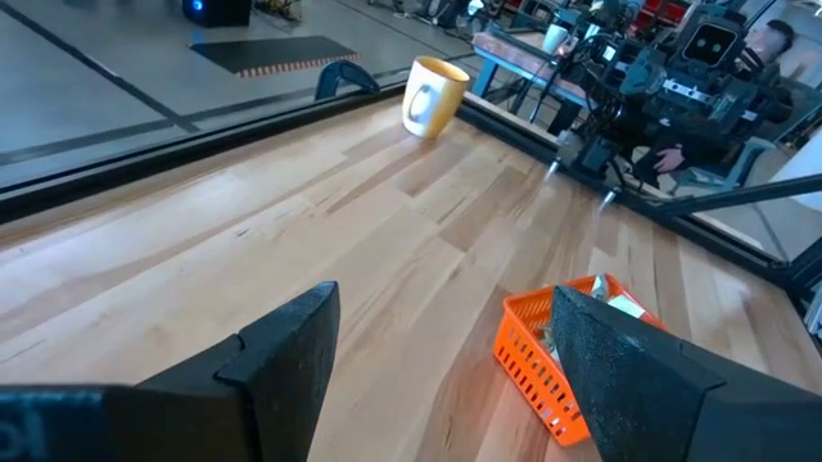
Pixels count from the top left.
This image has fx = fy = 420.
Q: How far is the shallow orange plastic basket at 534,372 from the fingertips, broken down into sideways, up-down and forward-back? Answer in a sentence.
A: Move 7.9 cm right, 14.7 cm down and 15.9 cm forward.
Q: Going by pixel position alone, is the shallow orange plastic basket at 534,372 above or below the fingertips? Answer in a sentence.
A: The shallow orange plastic basket at 534,372 appears below the fingertips in the image.
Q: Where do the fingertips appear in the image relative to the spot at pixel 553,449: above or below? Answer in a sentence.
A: In the image, the fingertips are above the spot at pixel 553,449.
